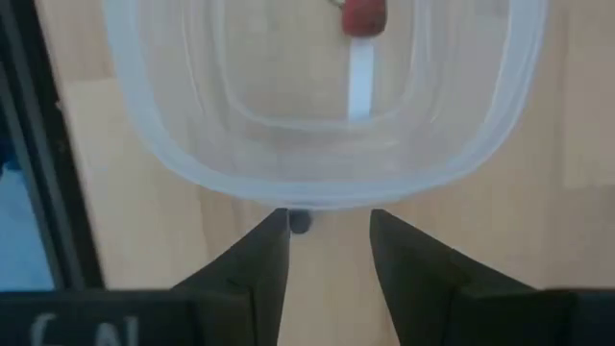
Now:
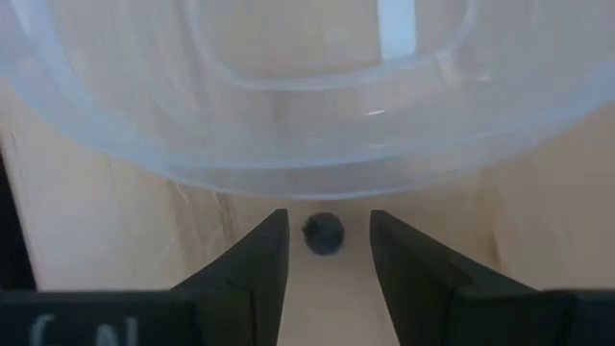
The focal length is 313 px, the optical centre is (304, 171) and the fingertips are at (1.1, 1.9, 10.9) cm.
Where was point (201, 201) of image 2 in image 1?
[220, 194]
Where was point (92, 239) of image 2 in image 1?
[140, 218]
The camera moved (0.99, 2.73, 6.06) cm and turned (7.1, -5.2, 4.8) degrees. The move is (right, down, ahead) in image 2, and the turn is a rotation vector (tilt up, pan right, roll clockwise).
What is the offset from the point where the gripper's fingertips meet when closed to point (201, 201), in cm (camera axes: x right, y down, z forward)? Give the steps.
In image 1: (220, 194)
Lens distortion: small
With the camera's turn undone = (220, 194) rotated by (-7.1, 5.2, -4.8) degrees = (252, 239)
Disparity in x = 252 - 201 = 51 px
Pixels from centre = 252 - 304 = -52 px
Depth = (focal length * move right - pixels from centre * move ahead) / disparity = (313 * 0.99 - (-52) * 6.06) / 51 = (309.87 - (-315.12)) / 51 = 624.99 / 51 = 12.3 cm
Right of the camera = (x - centre x) * depth / focal length = (201 - 304) * 12.3 / 313 = -4.0 cm
Down from the camera = (y - centre y) * depth / focal length = (201 - 171) * 12.3 / 313 = 1.2 cm
Offset = (right, down, depth) - fingertips = (-4.0, 1.2, 12.3) - (1.1, 1.9, 10.9) = (-5.1, -0.7, 1.4) cm
Between the fingers? no
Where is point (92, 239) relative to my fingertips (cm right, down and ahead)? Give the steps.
In image 1: (140, 218)
Lens distortion: small
With the camera's turn undone = (140, 218) rotated by (-7.1, 5.2, -4.8) degrees = (177, 268)
Disparity in x = 177 - 92 = 85 px
Pixels from centre = 177 - 304 = -127 px
Depth = (focal length * move right - pixels from centre * move ahead) / disparity = (313 * 0.99 - (-127) * 6.06) / 85 = (309.87 - (-769.62)) / 85 = 1079.49 / 85 = 12.7 cm
Right of the camera = (x - centre x) * depth / focal length = (92 - 304) * 12.7 / 313 = -8.6 cm
Down from the camera = (y - centre y) * depth / focal length = (239 - 171) * 12.7 / 313 = 2.8 cm
Offset = (right, down, depth) - fingertips = (-8.6, 2.8, 12.7) - (1.1, 1.9, 10.9) = (-9.7, 0.9, 1.8) cm
Between the fingers? no
